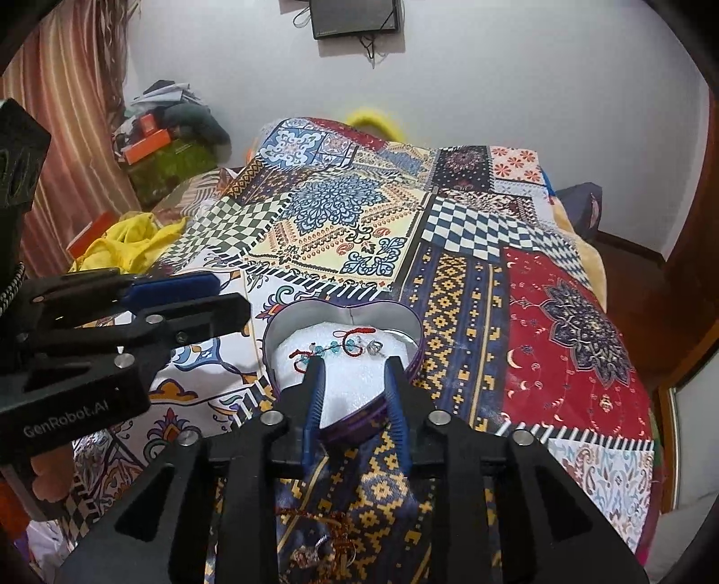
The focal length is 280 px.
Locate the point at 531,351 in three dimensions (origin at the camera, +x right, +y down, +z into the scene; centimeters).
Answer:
(12.9, 3.9, 16.4)

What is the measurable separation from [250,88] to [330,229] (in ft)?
4.933

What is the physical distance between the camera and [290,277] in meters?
0.259

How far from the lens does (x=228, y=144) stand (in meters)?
1.465

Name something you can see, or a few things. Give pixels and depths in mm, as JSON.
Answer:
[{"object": "heart-shaped tin", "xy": [406, 321], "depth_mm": 172}, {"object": "bedspread", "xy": [359, 215], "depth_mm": 289}]

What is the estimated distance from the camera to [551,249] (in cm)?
28.8

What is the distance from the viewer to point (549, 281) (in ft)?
0.696

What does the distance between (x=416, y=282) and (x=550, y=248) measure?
22.1 centimetres

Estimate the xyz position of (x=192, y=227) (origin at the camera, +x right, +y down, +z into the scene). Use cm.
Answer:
(-29.1, -12.8, 43.9)

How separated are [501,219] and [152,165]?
169.3 cm

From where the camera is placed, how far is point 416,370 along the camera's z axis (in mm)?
147

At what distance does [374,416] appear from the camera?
0.133 meters

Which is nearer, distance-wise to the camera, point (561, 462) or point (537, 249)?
point (561, 462)

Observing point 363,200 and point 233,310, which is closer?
point 233,310

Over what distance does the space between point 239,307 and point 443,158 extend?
685 millimetres

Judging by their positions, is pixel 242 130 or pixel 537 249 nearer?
pixel 537 249

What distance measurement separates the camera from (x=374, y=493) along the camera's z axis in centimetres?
11.8

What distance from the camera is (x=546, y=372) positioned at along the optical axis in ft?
0.494
